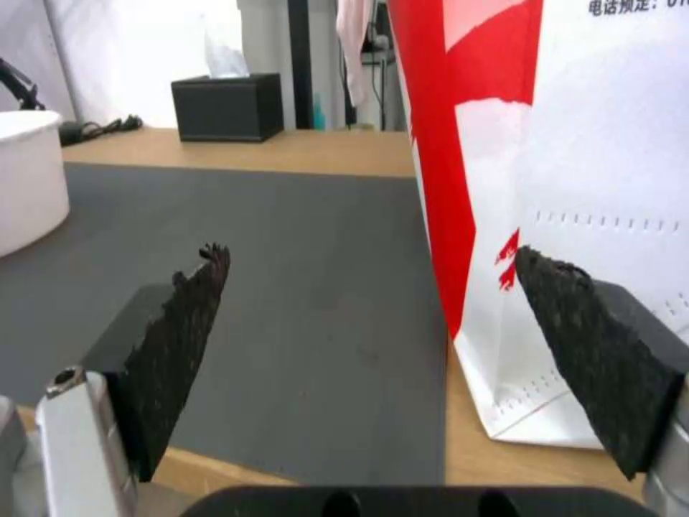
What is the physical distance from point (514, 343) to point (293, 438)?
5.41 inches

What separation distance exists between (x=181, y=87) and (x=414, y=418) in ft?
2.429

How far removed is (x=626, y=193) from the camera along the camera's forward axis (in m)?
0.156

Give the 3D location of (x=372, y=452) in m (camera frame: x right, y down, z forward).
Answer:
(0.015, 0.083, 0.200)

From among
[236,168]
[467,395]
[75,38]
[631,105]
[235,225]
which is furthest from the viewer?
[75,38]

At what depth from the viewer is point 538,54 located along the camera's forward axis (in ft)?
0.487

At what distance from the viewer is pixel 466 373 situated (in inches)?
9.14

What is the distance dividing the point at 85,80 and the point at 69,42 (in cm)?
7.3

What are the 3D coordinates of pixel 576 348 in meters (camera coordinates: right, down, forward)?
(0.065, 0.018, 0.097)

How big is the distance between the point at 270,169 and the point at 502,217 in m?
0.476

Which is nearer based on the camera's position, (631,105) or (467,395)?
(631,105)

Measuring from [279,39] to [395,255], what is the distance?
2.634 ft

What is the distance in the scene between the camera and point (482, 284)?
20.3 centimetres

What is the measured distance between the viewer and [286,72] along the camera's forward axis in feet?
3.355

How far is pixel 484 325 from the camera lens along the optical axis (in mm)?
212

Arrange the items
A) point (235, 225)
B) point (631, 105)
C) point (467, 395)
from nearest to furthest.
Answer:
1. point (631, 105)
2. point (467, 395)
3. point (235, 225)

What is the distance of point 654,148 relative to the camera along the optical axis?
0.147 metres

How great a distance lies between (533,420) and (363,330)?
124mm

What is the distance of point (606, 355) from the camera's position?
0.087 metres

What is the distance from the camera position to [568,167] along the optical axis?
0.521 ft

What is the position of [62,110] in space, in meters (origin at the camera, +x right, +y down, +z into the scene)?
(-0.773, -0.307, 0.942)

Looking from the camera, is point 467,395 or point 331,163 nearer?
point 467,395

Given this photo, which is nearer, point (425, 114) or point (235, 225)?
point (425, 114)
